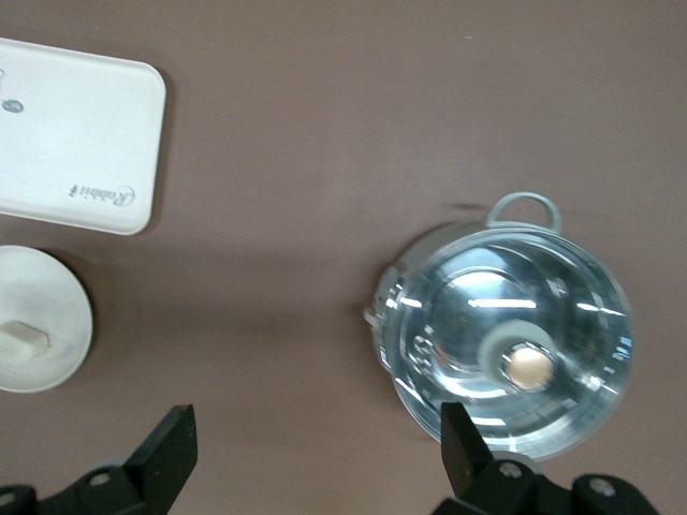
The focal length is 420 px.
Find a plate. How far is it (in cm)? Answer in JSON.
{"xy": [39, 300], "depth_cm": 56.1}
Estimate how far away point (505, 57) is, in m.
0.51
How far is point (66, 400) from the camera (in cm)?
58.3
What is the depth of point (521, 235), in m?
0.41
